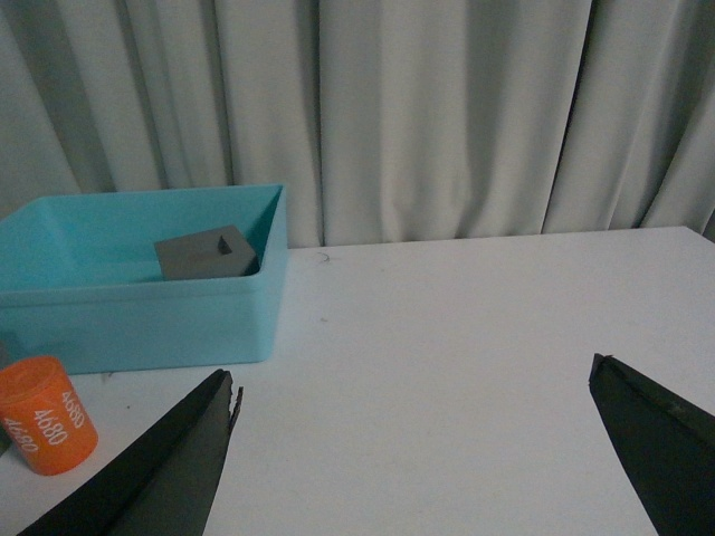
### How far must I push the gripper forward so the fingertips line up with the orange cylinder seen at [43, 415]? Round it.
Something like 0.14 metres.

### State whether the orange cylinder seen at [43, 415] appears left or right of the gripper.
The orange cylinder seen at [43, 415]? left.

